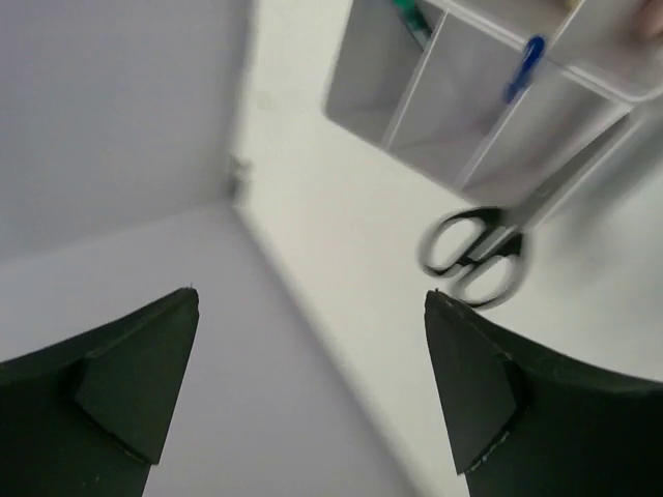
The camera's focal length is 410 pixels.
How far away does the green marker near column 413, row 16 sit from the point where this was shot?
A: 0.15 m
B: 0.24 m
B: 0.24 m

How far from the camera would you say the thin blue pen near column 528, row 62 is?
A: 0.77 m
B: 0.30 m
C: 0.19 m
D: 0.48 m
C: 0.19 m

Looking at this photo, what's the depth of the spot at pixel column 325, row 295?
A: 2.36 m
B: 1.25 m
C: 0.66 m
D: 0.35 m
C: 0.66 m

Out of the spot at pixel column 271, row 232 and the containers near column 435, row 104, which one is the farther away?
A: the containers near column 435, row 104
B: the spot at pixel column 271, row 232
B: the spot at pixel column 271, row 232

Who's farther from the camera here, the spot at pixel column 409, row 94 or the spot at pixel column 396, row 238?
A: the spot at pixel column 409, row 94
B: the spot at pixel column 396, row 238
B: the spot at pixel column 396, row 238

Camera distance of the spot at pixel column 260, row 185?
A: 0.72 m
B: 0.10 m
C: 0.38 m
D: 0.20 m
A: 0.72 m

How far away does the spot at pixel column 112, row 37 sit from the point where this was shot?
A: 0.50 m
B: 1.05 m
C: 0.73 m
D: 1.53 m
A: 0.50 m

What's the depth of the spot at pixel column 372, row 304 in this frame?
A: 0.56 m
B: 0.29 m
A: 0.56 m

